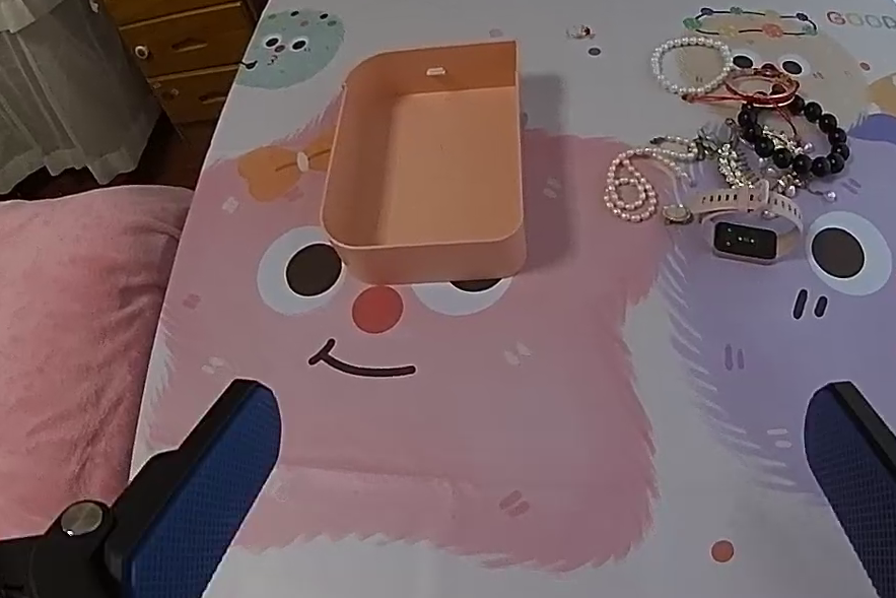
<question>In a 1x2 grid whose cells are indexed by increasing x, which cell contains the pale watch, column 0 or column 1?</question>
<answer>column 1</answer>
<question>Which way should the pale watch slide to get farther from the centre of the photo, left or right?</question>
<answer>right</answer>
